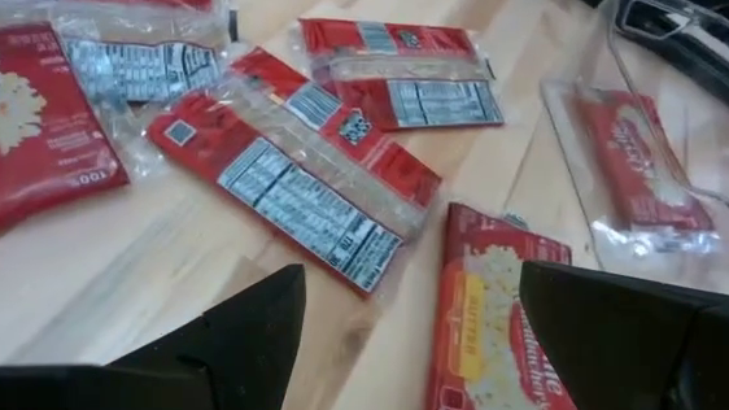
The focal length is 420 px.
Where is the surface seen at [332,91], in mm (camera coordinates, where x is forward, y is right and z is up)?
(311, -23, 84)

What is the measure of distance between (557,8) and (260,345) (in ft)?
2.021

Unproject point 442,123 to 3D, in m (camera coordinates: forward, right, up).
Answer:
(0.347, 0.065, 0.067)

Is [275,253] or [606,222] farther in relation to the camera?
[606,222]

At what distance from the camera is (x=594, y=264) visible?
344 millimetres

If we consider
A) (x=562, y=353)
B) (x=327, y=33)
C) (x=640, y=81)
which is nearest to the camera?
(x=562, y=353)

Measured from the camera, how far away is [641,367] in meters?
0.064

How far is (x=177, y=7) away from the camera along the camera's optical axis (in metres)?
0.296

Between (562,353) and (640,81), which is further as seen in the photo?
(640,81)

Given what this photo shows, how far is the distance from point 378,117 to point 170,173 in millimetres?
150

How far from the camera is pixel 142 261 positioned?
233 millimetres

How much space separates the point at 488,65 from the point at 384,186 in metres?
0.217

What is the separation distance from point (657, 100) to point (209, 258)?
1.808ft

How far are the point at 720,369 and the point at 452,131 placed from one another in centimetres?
32.1

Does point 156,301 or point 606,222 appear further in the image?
point 606,222

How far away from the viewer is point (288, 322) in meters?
0.094

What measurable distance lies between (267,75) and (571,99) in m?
0.331

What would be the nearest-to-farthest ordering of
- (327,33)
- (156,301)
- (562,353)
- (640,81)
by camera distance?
(562,353) < (156,301) < (327,33) < (640,81)

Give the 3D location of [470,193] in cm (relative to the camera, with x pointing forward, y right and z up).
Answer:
(33.1, 8.4, 0.9)

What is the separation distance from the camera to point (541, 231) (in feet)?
1.112

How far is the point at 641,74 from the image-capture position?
1.755 ft

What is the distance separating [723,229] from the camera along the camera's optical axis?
1.387 feet

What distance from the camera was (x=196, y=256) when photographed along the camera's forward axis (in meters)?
0.245
